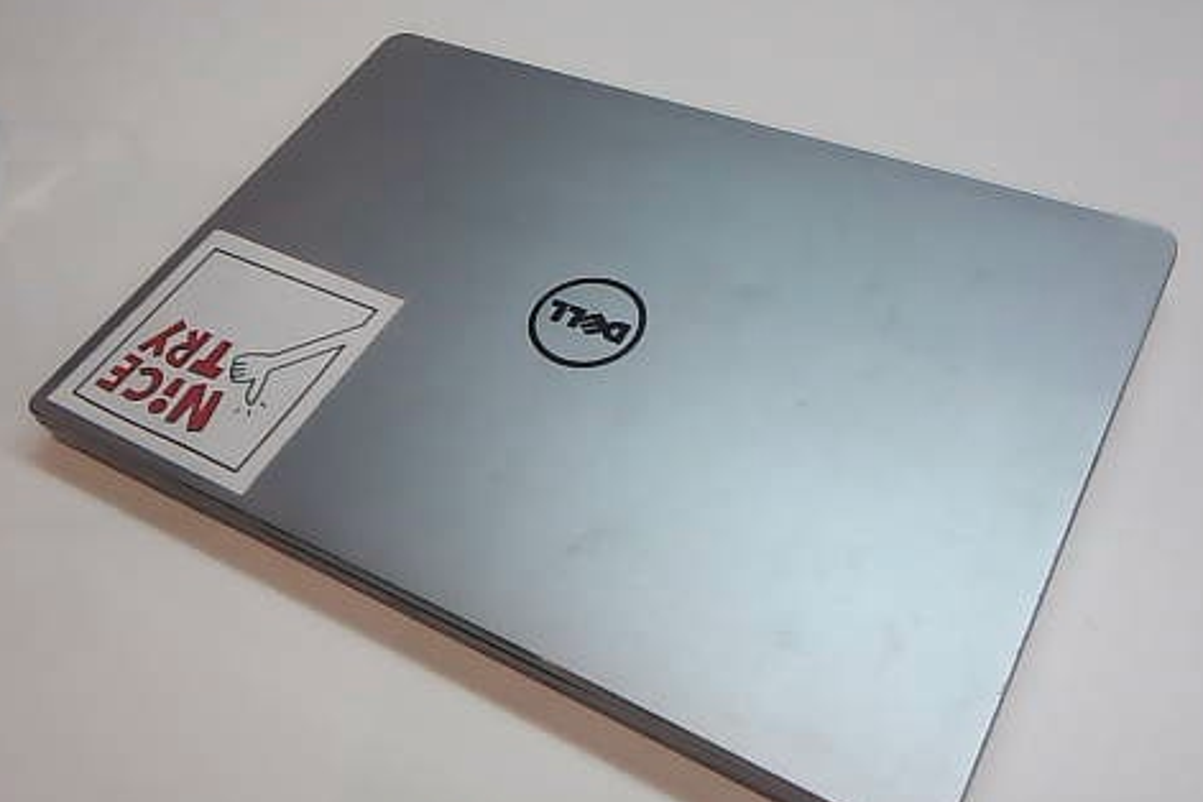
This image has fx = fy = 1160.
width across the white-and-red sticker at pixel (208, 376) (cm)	8.9
